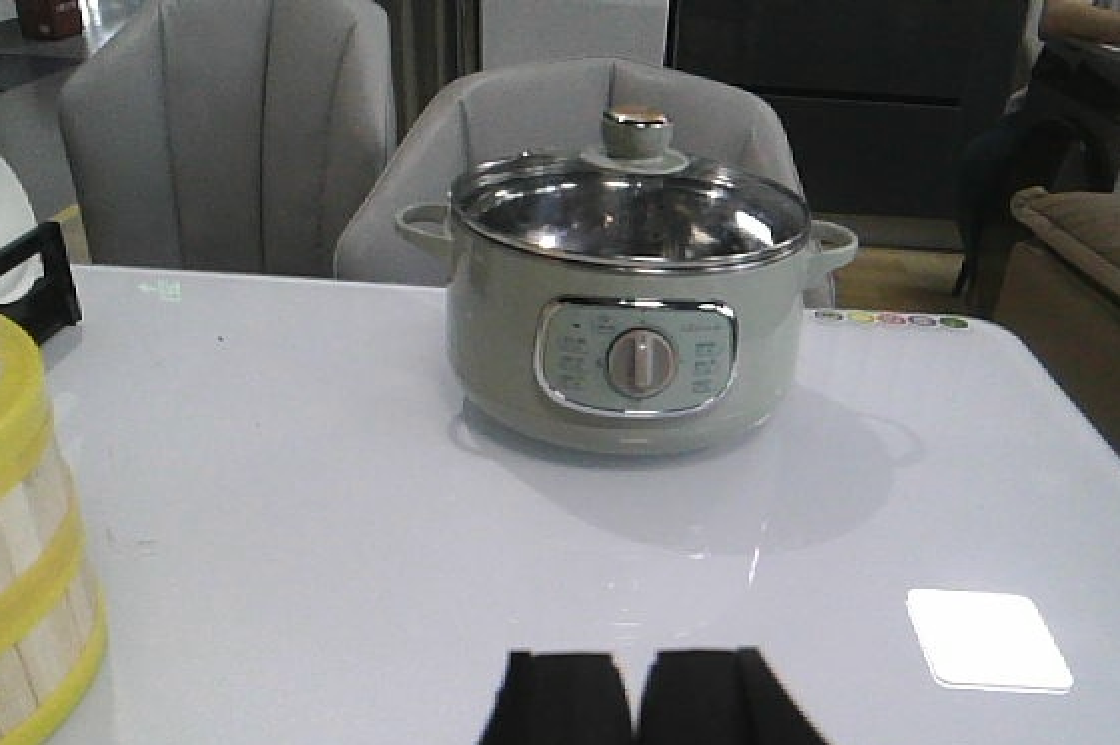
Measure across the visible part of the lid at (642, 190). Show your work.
True size ≈ 22.5 cm
Endpoints: (481, 166), (810, 215)
Size in pixels = √((810 - 481)² + (215 - 166)²) = 333 px
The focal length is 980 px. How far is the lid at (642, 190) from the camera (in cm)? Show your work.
Depth = focal length · true size / size in pixels = 980 · 22.5 / 333 = 66.2 cm
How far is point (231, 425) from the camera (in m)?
0.649
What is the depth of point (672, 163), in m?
0.638
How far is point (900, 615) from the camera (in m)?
0.526
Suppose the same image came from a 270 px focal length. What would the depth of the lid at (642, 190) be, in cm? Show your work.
Depth = focal length · true size / size in pixels = 270 · 22.5 / 333 = 18.2 cm
